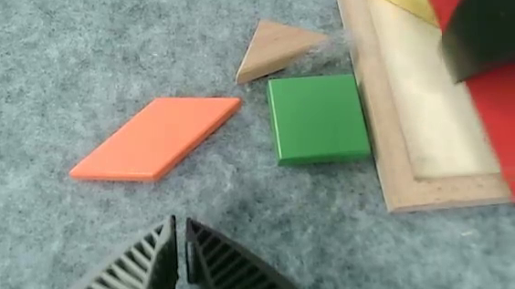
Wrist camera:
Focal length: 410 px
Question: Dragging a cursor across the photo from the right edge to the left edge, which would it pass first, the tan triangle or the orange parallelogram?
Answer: The tan triangle.

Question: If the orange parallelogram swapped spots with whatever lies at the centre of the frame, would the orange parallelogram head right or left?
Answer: Right.

